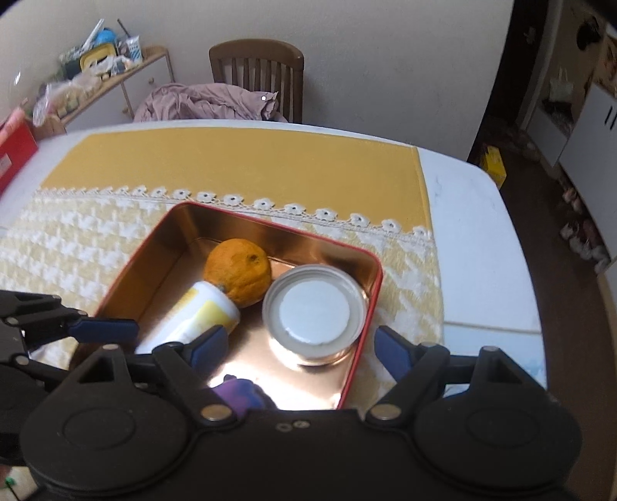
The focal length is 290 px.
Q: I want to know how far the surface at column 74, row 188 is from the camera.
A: 360 millimeters or so.
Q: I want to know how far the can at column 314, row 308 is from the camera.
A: 216 millimeters or so.
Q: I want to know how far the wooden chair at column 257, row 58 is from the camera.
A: 827 millimeters or so.
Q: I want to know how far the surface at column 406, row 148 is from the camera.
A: 386 millimeters or so.
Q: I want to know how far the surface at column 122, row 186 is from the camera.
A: 346 millimeters or so.
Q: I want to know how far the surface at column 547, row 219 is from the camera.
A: 1353 millimeters or so.
